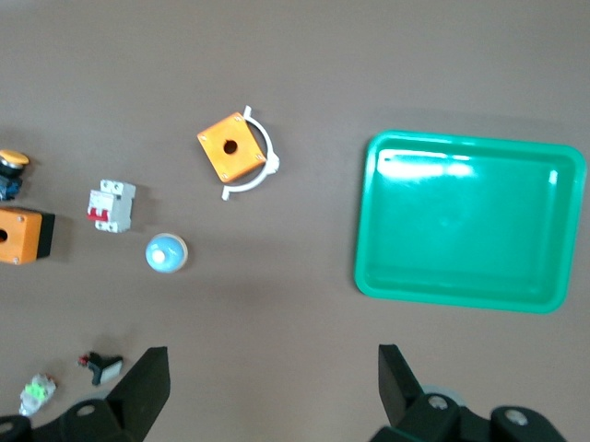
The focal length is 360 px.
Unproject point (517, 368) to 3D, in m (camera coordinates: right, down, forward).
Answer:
(0.370, 0.246, 0.593)

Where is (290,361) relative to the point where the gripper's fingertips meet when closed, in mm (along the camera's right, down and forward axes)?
(0, 178, 443)

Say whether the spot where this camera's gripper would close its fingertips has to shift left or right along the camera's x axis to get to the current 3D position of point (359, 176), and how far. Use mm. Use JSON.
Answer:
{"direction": "right", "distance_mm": 111}

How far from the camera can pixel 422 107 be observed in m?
0.563

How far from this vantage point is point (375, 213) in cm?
57.9

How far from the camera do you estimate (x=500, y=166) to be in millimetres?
565

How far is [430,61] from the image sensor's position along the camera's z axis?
21.91 inches

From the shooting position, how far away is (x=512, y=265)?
578mm

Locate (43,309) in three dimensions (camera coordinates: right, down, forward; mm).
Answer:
(-443, 153, 617)

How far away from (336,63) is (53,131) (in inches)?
18.91

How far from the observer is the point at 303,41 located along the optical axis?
561 mm

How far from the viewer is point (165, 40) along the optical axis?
22.41 inches

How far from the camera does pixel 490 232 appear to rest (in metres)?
0.574

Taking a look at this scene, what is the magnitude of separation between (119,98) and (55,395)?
53.4 centimetres

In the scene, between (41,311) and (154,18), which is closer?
(154,18)

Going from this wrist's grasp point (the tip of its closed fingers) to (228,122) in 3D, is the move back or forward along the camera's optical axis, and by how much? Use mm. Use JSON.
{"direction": "forward", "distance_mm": 350}

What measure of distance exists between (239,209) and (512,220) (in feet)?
1.453

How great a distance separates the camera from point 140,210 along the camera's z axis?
0.596m

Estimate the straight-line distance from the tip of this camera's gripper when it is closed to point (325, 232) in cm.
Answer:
42.8

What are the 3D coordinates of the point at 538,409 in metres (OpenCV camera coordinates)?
(0.408, 0.316, 0.597)

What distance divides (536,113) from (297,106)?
0.377m

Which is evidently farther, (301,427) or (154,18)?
(301,427)

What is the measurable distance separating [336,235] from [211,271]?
218 mm

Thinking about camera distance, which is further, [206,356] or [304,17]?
[206,356]

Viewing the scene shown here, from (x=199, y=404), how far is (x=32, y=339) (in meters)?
0.316
